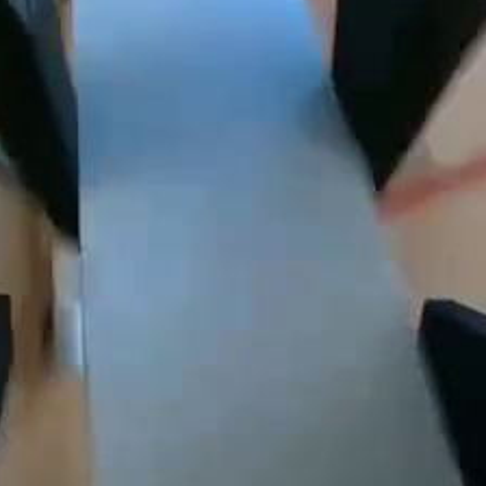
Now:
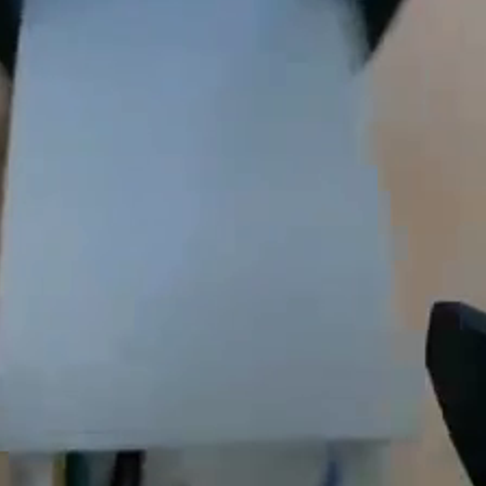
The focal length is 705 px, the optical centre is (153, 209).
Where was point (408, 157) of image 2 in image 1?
hidden
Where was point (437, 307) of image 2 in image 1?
on the gripper
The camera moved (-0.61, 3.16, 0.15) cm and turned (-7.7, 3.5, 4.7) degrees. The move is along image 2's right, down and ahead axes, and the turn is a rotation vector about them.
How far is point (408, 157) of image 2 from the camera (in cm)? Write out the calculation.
In image 1: hidden, so can't triangulate
Depth by eye ~ 15.7 cm
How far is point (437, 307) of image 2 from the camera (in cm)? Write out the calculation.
In image 1: it moves with the camera, so can't triangulate
Depth by eye ~ 10.5 cm
